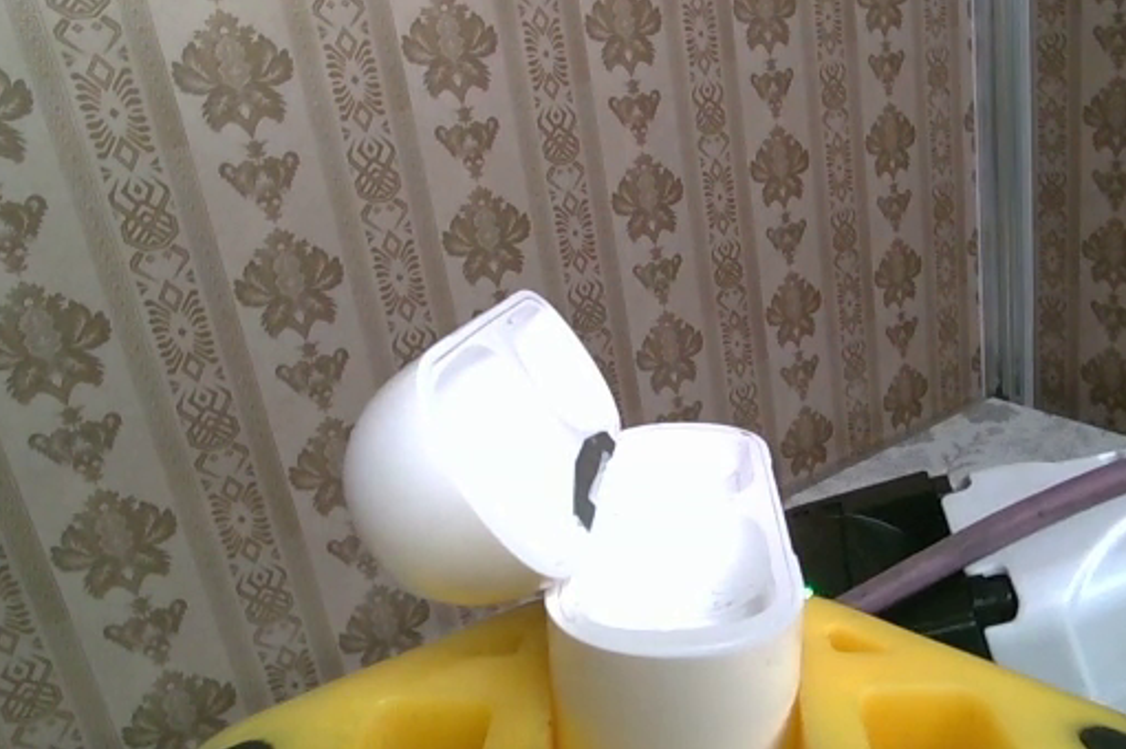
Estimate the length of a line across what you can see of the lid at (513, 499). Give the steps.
Physical span ≈ 2.0 cm
Endpoints: (418, 362), (566, 575)
Span in pixels = √((566 − 418)² + (575 − 362)²) = 259 px
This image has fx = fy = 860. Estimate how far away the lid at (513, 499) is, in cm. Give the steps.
Depth = focal length × physical span ÷ span in pixels = 860 × 2.0 ÷ 259 = 6.6 cm
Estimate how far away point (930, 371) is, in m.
0.937
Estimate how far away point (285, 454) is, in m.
0.588
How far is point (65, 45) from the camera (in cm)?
48.2
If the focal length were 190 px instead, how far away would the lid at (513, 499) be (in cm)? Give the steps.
Depth = focal length × physical span ÷ span in pixels = 190 × 2.0 ÷ 259 = 1.5 cm
